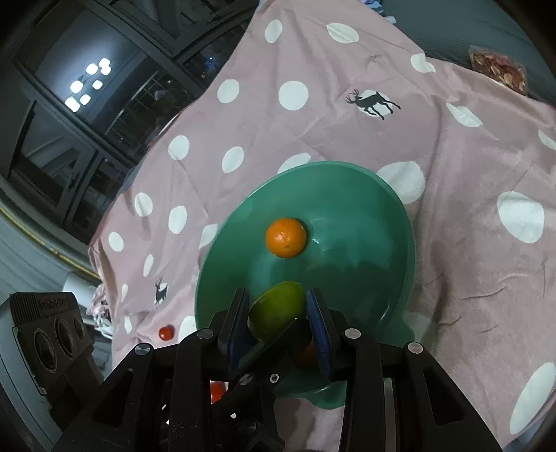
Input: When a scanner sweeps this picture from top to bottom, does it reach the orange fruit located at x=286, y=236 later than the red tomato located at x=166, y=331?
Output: No
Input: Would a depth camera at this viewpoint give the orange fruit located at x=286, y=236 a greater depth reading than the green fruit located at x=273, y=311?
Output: Yes
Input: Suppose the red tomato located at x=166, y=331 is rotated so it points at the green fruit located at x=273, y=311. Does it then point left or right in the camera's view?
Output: Right
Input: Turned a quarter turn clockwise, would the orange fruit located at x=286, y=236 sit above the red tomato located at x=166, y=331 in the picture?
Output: No
